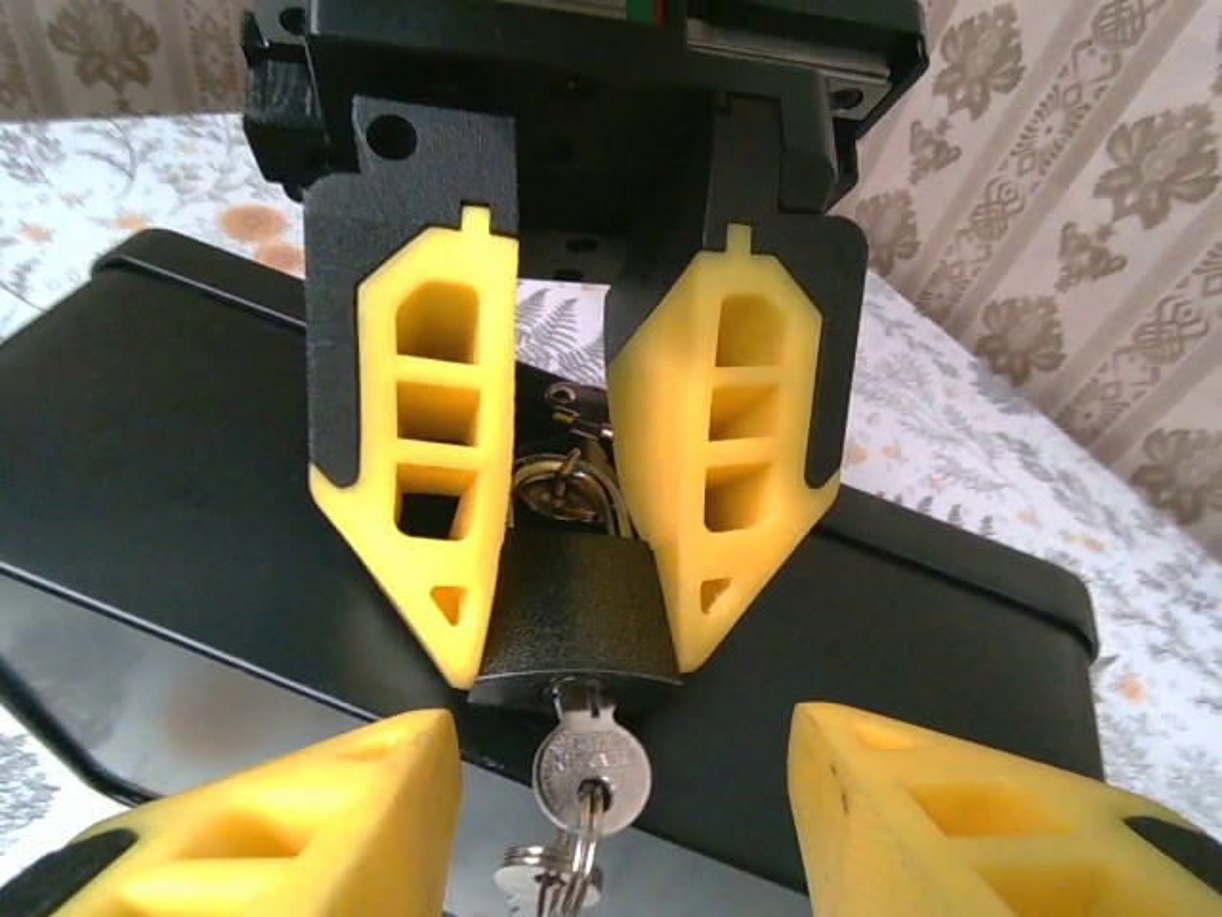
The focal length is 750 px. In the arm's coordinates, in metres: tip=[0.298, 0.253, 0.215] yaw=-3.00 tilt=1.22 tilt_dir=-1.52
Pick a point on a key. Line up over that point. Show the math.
Key: at (590, 772)
Where the gripper would land: (606, 778)
Offset right in the image: about -0.002 m
Offset up in the image: about 0.000 m
Image right, in the arm's axes = (cos(yaw), sin(yaw)) = (cos(-3.00), sin(-3.00)) = (-0.990, -0.141)
Image up, in the arm's axes = (-sin(yaw), cos(yaw)) = (0.141, -0.990)
Move = offset right * image right + offset up * image up = -0.002 * (-0.990, -0.141) + 0.000 * (0.141, -0.990) = (0.002, 0.000) m
Target = tip + move = (0.298, 0.253) + (0.002, 0.000) = (0.300, 0.253) m
Distance to move = sqrt(0.002^2 + 0.000^2) = 0.002 m
Lined up already (within 0.02 m)? 0.002 < 0.02, so yes
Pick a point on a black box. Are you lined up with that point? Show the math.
Black box: at (172, 478)
Where the gripper would land: (606, 778)
Offset right in the image: about -0.078 m
Offset up in the image: about 0.054 m
Image right, in the arm's axes = (cos(yaw), sin(yaw)) = (cos(-3.00), sin(-3.00)) = (-0.990, -0.141)
Image up, in the arm's axes = (-sin(yaw), cos(yaw)) = (0.141, -0.990)
Move = offset right * image right + offset up * image up = -0.078 * (-0.990, -0.141) + 0.054 * (0.141, -0.990) = (0.085, -0.042) m
Target = tip + move = (0.298, 0.253) + (0.085, -0.042) = (0.383, 0.211) m
Distance to move = sqrt(0.085^2 + (-0.042)^2) = 0.095 m
Lined up (within 0.02 m)? 0.095 >= 0.02, so no
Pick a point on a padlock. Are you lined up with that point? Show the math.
Padlock: at (577, 608)
Where the gripper would land: (606, 778)
Offset right in the image: about -0.006 m
Offset up in the image: about 0.022 m
Image right, in the arm's axes = (cos(yaw), sin(yaw)) = (cos(-3.00), sin(-3.00)) = (-0.990, -0.141)
Image up, in the arm's axes = (-sin(yaw), cos(yaw)) = (0.141, -0.990)
Move = offset right * image right + offset up * image up = -0.006 * (-0.990, -0.141) + 0.022 * (0.141, -0.990) = (0.009, -0.021) m
Target = tip + move = (0.298, 0.253) + (0.009, -0.021) = (0.307, 0.232) m
Distance to move = sqrt(0.009^2 + (-0.021)^2) = 0.023 m
Lined up (within 0.02 m)? 0.023 >= 0.02, so no
